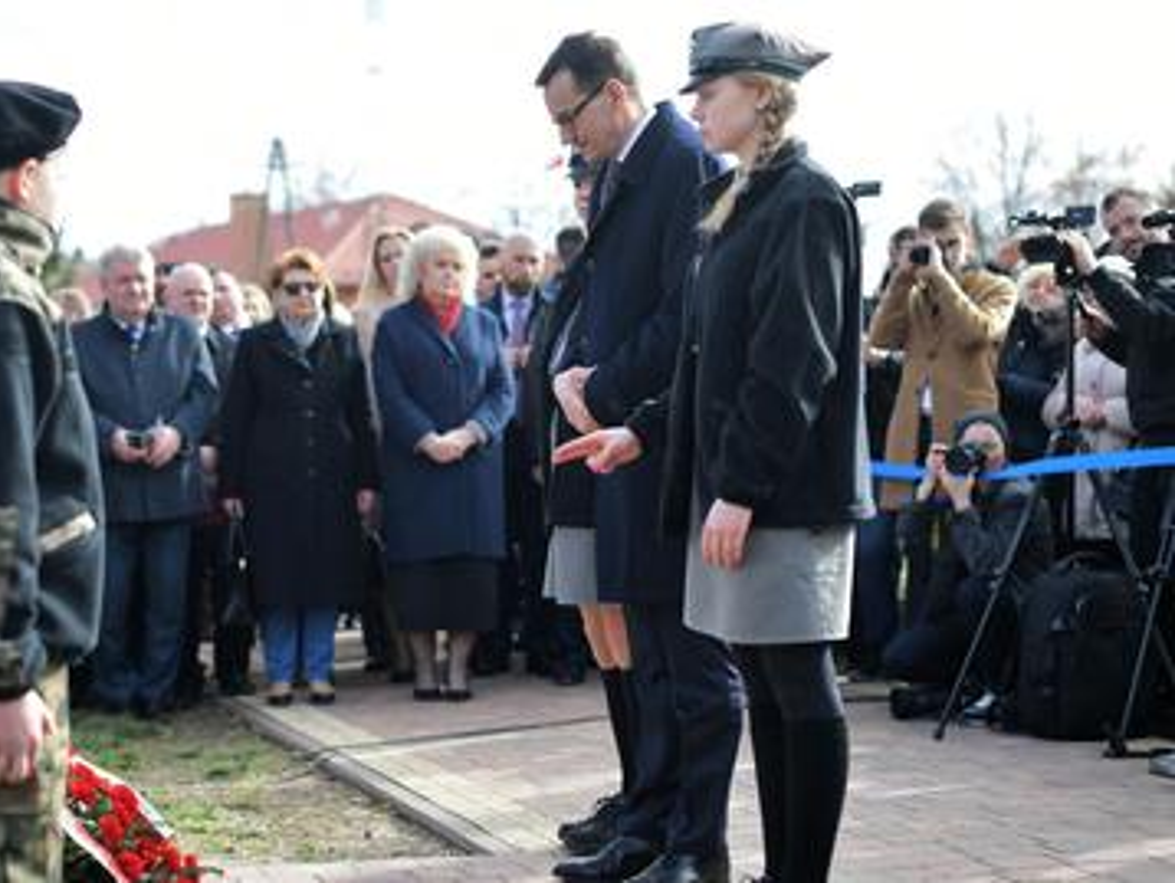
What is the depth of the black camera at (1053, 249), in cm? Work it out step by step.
Endpoints: (1010, 221), (1096, 221)
True size ≈ 32.6 cm
Size in the image = 1096 − 1010 = 86 px
Focal length ≈ 1860 px
Distance = focal length × true size / size in the image = 1860 × 32.6 / 86 = 705.1 cm
